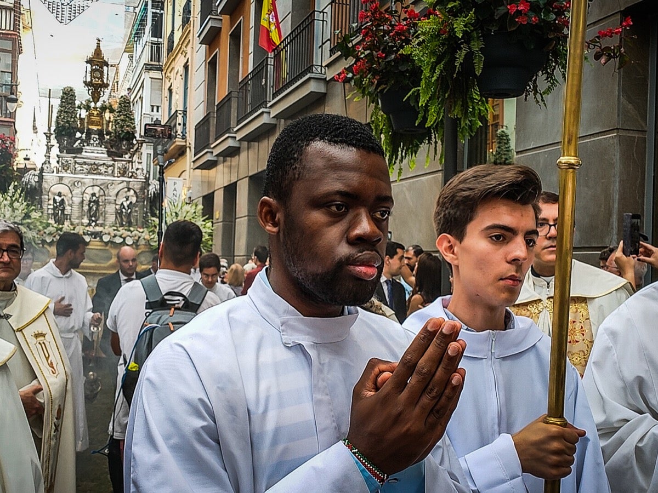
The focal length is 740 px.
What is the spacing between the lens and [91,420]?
663 centimetres

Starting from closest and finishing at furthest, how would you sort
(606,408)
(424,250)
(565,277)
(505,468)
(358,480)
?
(358,480) → (565,277) → (505,468) → (606,408) → (424,250)

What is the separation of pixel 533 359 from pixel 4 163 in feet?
20.5

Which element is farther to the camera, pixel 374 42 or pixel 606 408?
pixel 374 42

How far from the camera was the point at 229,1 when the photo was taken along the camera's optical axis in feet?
28.9

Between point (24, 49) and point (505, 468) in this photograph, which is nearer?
point (505, 468)

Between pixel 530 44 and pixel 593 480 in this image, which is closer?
pixel 593 480

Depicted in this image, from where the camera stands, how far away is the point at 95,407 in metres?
6.79

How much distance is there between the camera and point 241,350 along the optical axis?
4.92 ft

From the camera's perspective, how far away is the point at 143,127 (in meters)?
8.19

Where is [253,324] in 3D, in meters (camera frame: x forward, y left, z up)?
(1.56, 0.16, -0.17)

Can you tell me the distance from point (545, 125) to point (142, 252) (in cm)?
410

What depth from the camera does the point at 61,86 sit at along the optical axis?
300 inches

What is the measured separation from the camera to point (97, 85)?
25.1 feet

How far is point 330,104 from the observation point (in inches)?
353

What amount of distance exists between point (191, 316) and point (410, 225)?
13.2 feet

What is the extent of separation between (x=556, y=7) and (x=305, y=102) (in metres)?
6.05

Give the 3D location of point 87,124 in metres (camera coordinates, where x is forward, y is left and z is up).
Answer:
(7.69, 2.52, 1.28)

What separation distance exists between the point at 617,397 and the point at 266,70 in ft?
26.3

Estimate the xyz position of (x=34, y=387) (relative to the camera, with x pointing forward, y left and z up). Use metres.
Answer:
(3.50, 1.40, -0.67)

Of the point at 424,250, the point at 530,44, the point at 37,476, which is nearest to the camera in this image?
the point at 37,476

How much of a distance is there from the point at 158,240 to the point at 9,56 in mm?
2406

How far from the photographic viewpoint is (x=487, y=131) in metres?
6.79
